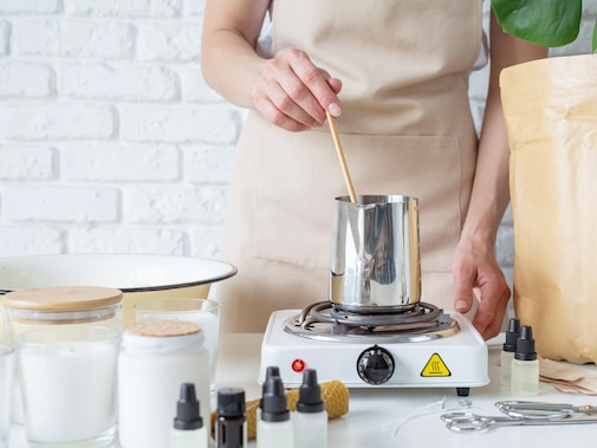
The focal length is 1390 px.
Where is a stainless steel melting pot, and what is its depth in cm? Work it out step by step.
Position in the image: (375, 254)
Endpoints: (372, 312), (377, 195)
Size in the image = √((377 − 372)² + (312 − 195)²) = 117 px
Real size ≈ 12.1 cm
Distance = focal length × real size / size in the image = 1390 × 12.1 / 117 = 143.8 cm
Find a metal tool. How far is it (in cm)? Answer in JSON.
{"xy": [504, 421], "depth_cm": 130.1}
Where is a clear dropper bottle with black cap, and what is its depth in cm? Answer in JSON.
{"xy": [188, 436], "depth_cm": 115.0}
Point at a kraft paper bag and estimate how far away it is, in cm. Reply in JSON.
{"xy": [595, 205], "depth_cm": 151.4}
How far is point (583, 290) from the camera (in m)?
1.528
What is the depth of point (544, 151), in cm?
155.5
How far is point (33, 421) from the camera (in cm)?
119.9
